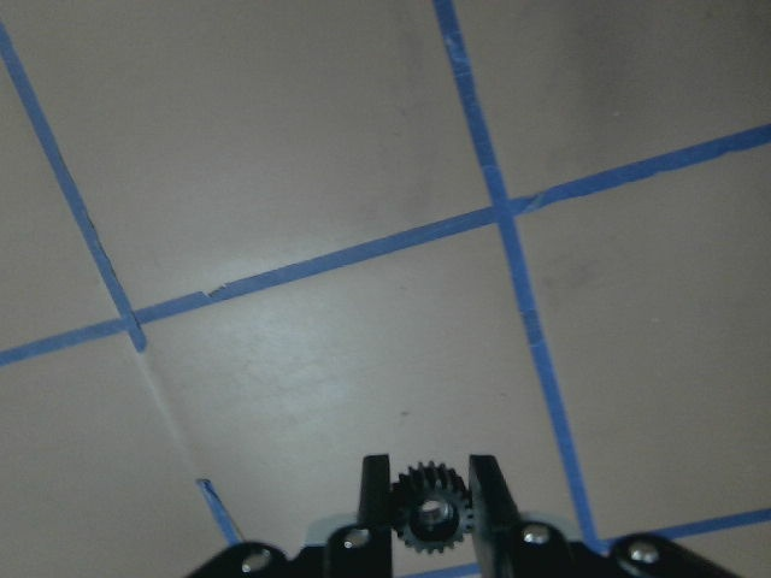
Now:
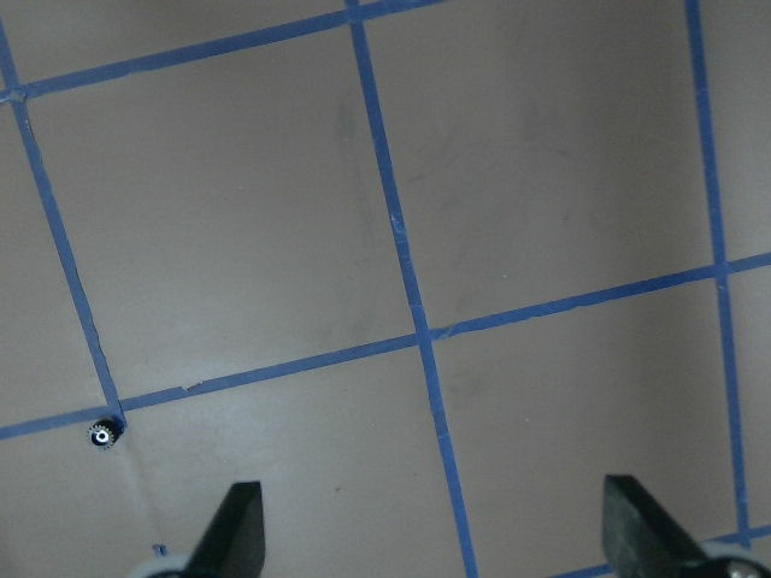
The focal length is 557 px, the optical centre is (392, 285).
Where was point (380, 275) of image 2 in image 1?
[437, 126]
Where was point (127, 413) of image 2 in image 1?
[144, 327]
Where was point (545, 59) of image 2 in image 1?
out of view
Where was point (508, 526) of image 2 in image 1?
[629, 458]
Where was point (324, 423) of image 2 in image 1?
[379, 331]
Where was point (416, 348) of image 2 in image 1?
[493, 227]
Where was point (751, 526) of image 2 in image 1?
out of view
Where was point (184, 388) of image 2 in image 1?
[206, 293]
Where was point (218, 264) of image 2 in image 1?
[226, 130]
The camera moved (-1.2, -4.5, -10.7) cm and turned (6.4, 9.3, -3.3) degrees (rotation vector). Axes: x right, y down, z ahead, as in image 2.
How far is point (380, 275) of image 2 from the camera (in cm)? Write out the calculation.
Same point in image 1: (437, 126)
Lens distortion: small
Corrected for the turn = (437, 126) rotated by (-6.4, -9.3, 3.3) degrees = (353, 192)
Parallax in y = 192 - 275 = -83 px
Pixels from centre = 192 - 285 = -93 px
Depth = (focal length * move down - pixels from centre * move ahead) / parallax = (557 * (-4.5) - (-93) * (-10.7)) / (-83) = (-2506.5 - 995.1) / (-83) = -3501.6 / (-83) = 42.2 cm
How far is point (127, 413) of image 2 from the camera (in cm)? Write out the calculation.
Same point in image 1: (144, 327)
Lens distortion: small
Corrected for the turn = (144, 327) rotated by (-6.4, -9.3, 3.3) degrees = (17, 379)
Parallax in x = 17 - 127 = -110 px
Pixels from centre = 17 - 392 = -375 px
Depth = (focal length * move right - pixels from centre * move ahead) / parallax = (557 * (-1.2) - (-375) * (-10.7)) / (-110) = (-668.4 - 4012.5) / (-110) = -4680.9 / (-110) = 42.6 cm
